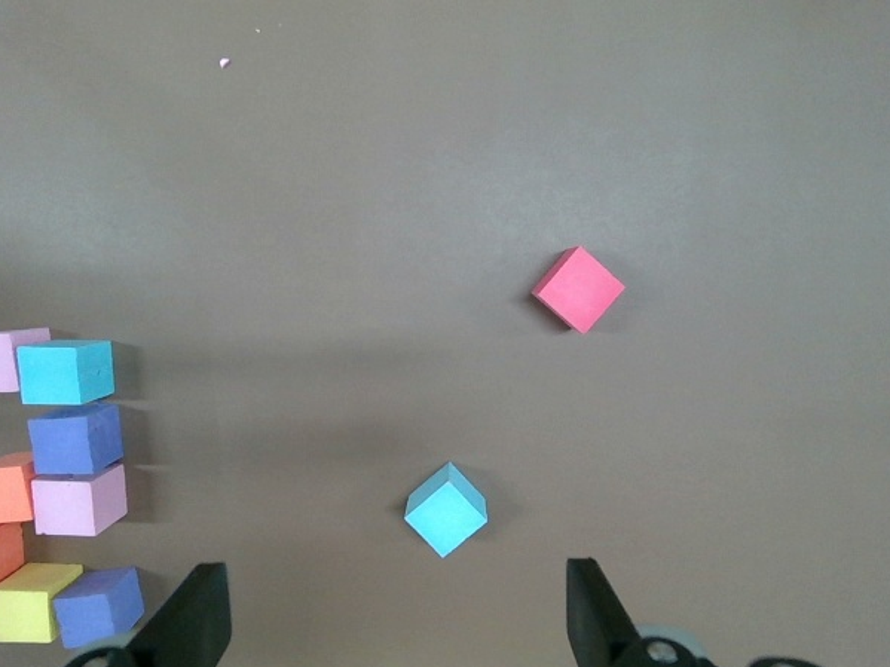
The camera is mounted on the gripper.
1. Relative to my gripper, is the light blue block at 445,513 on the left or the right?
right
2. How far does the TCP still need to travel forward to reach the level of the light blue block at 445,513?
15.7 inches
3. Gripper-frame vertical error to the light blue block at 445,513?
down: 5.6 inches
